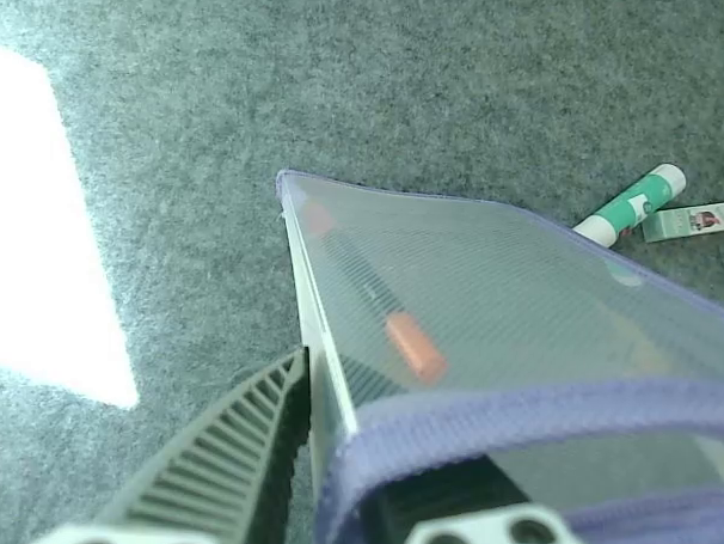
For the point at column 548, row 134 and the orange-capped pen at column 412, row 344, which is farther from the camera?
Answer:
point at column 548, row 134
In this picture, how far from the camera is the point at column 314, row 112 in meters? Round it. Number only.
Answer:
0.29
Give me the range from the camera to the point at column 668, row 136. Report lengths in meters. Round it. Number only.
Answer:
0.34
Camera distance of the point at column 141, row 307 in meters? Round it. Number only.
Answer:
0.26
